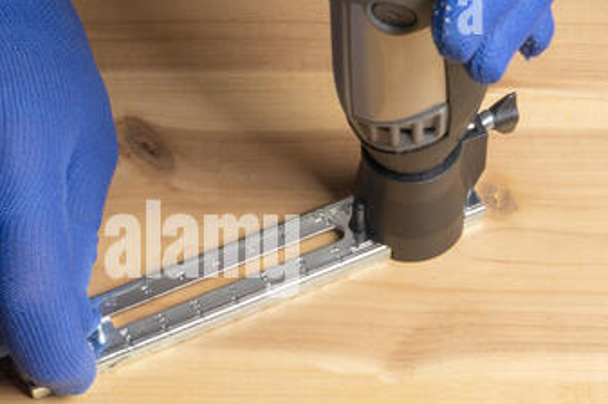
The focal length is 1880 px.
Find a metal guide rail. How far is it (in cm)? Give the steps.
Location: (237, 291)
Endpoints: (31, 388), (475, 193)
Apparent size = sqrt((475 - 31)^2 + (388 - 193)^2) = 485 px
Physical size: about 19.0 cm
Distance = focal length * physical size / apparent size = 1880 * 19.0 / 485 = 73.6 cm
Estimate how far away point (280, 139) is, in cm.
77.2
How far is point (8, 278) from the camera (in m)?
0.680
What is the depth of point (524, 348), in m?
0.723
